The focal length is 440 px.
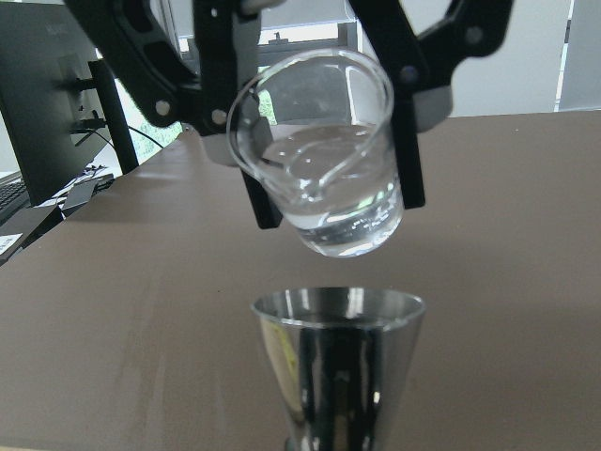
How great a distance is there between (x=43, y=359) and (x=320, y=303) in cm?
34.4

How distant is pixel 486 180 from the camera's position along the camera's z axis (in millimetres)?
740

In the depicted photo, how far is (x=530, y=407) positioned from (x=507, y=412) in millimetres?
19

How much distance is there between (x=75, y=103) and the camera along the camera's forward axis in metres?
0.904

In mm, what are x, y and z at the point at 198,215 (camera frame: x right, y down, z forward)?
(-169, -21, 720)

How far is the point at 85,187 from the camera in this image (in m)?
1.024

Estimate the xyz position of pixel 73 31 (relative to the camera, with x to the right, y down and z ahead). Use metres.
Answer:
(-0.492, -0.426, 0.941)

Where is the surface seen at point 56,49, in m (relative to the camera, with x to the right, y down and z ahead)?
(-0.474, -0.347, 0.843)

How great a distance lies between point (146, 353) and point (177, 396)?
0.073 m

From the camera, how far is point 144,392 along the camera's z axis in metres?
0.387

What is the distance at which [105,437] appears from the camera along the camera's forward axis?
1.144 feet

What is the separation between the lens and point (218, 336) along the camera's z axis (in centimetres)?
44.6

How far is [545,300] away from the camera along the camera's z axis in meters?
0.450

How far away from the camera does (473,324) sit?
427 mm

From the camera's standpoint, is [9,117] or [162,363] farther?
[9,117]

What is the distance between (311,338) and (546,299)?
14.66 inches

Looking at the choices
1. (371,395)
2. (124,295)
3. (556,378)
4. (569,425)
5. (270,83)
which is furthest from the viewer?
(124,295)

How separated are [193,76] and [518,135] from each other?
96.6 cm

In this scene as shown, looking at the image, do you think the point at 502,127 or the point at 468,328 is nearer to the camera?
the point at 468,328

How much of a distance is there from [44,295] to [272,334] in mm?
475

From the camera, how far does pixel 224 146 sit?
13.8cm

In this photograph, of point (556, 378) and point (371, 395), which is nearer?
point (371, 395)

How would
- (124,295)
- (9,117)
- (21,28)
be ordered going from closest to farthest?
(124,295), (9,117), (21,28)
